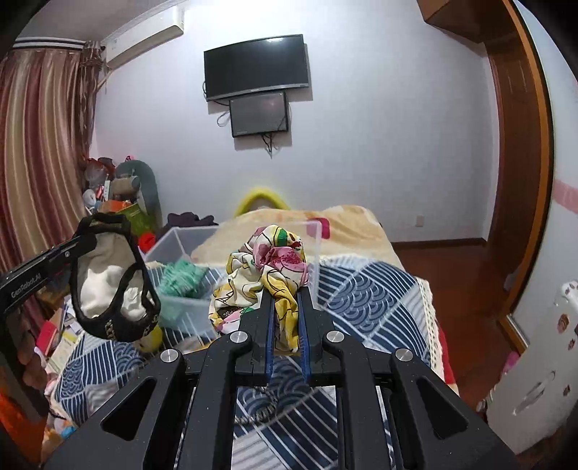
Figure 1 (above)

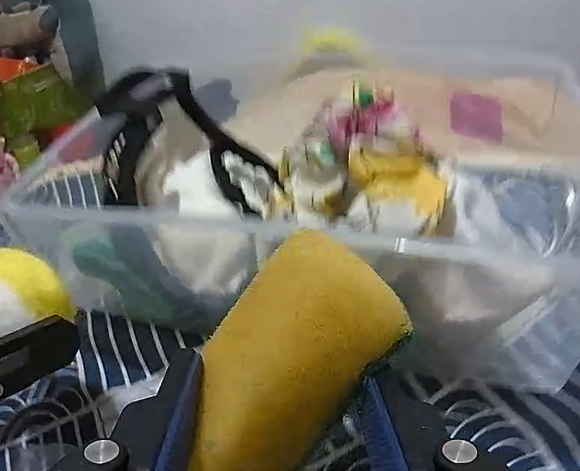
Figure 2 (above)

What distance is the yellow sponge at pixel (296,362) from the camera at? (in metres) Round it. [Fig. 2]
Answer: 0.1m.
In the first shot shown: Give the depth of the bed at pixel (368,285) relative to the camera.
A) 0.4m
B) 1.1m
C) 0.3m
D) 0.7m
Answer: C
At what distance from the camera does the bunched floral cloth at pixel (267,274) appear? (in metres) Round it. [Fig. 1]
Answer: 0.1m.
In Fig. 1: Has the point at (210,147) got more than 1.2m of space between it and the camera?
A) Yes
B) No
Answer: A
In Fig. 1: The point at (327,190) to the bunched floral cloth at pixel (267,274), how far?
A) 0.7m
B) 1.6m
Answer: B
